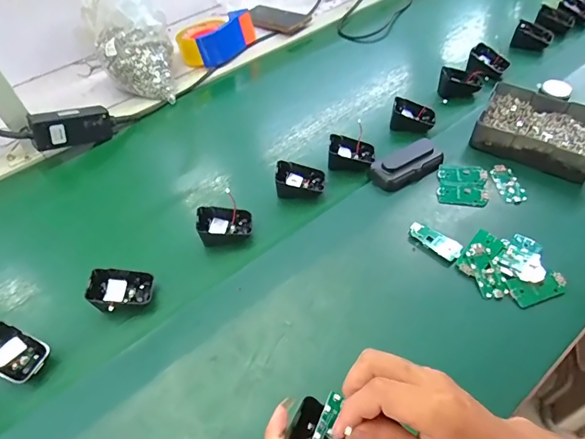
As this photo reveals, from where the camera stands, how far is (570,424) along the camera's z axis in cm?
95.1

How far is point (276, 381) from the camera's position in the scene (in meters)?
0.414

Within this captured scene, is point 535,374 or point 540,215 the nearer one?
point 535,374

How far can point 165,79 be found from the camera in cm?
74.8

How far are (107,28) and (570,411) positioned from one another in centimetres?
128.2

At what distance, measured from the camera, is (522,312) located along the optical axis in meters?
0.445

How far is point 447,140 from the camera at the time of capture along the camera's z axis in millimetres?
667

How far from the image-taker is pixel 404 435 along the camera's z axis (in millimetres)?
257

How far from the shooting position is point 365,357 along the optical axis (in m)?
0.275

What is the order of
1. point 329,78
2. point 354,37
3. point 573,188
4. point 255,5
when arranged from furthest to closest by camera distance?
1. point 255,5
2. point 354,37
3. point 329,78
4. point 573,188

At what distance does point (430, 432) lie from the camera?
24.0 cm

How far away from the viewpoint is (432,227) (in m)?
0.523

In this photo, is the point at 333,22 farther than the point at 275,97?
Yes

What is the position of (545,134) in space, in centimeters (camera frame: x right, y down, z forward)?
(36.1, -12.1, 58.0)

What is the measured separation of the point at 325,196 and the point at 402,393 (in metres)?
0.357

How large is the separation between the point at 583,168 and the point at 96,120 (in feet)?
2.375

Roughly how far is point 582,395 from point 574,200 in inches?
24.20

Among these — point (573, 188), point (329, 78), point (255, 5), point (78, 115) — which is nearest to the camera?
point (573, 188)

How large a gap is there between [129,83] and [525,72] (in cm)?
74.7

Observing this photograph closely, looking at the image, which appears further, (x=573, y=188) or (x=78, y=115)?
(x=78, y=115)

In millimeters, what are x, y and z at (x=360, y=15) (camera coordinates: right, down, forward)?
(155, -467, 934)

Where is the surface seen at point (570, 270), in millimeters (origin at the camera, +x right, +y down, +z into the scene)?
(318, 58, 466)

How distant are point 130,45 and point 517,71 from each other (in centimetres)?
72.6
